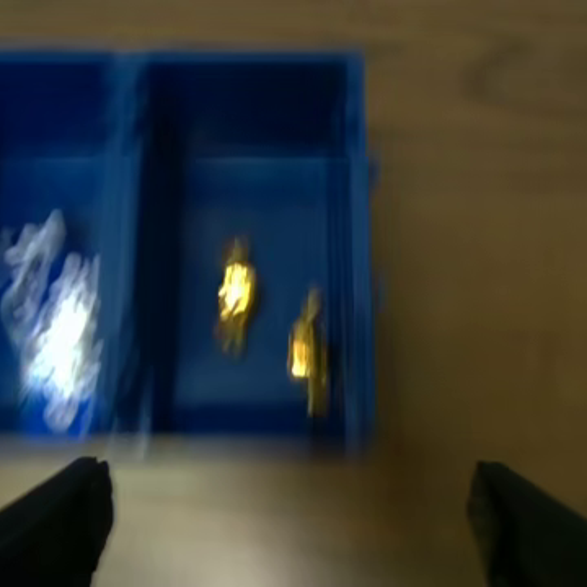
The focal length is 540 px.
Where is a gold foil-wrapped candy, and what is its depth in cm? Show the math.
Location: (237, 295)
Endpoints: (234, 354), (239, 239)
Size in pixels = sqrt((239 - 234)^2 + (354 - 239)^2) = 115 px
True size: about 6.2 cm
Distance = focal length * true size / size in pixels = 540 * 6.2 / 115 = 29.1 cm
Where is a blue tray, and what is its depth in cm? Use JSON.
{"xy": [189, 149], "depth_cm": 28.9}
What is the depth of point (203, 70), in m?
0.229
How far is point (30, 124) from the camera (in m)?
0.264
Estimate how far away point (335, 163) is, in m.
0.263
